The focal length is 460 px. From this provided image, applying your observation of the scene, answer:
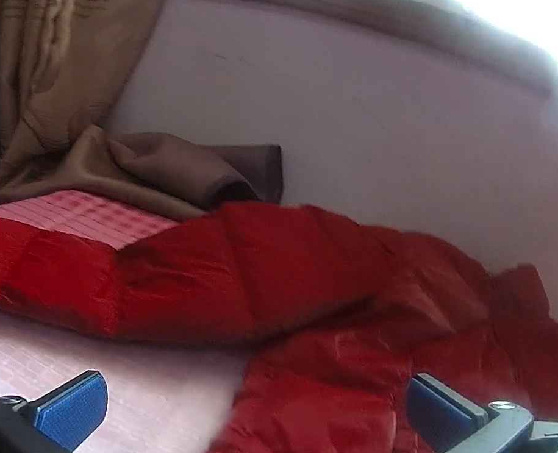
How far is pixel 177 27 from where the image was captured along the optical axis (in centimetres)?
75.1

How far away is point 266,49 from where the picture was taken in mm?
714

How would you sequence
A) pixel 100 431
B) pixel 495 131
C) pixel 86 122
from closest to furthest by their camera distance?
1. pixel 100 431
2. pixel 495 131
3. pixel 86 122

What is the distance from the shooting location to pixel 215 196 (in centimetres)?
62.2

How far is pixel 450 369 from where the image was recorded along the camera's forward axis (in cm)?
36.1

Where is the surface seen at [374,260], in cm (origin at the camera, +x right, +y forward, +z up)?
(9.3, 44.2, -3.3)

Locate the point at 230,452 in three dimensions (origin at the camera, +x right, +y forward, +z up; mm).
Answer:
(-25, 221, -120)

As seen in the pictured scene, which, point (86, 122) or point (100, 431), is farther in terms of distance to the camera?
point (86, 122)

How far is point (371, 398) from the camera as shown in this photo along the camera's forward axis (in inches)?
11.72

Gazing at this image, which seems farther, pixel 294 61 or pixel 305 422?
pixel 294 61

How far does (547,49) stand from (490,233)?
0.314 metres

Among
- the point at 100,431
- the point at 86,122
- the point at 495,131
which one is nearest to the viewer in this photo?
the point at 100,431

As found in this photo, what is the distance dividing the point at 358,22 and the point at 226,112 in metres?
0.265

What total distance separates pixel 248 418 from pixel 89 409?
0.514ft

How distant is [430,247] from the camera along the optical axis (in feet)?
1.742

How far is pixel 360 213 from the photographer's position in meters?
0.718

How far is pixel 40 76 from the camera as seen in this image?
2.096 feet

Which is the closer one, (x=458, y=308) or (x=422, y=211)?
(x=458, y=308)

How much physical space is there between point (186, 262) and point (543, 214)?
0.552 m

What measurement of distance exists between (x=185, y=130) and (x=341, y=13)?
1.100 ft

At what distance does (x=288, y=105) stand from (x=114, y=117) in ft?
1.131

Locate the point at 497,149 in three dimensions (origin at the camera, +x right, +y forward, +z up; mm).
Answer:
(331, 634, 122)

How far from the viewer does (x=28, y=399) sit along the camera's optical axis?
0.241 metres
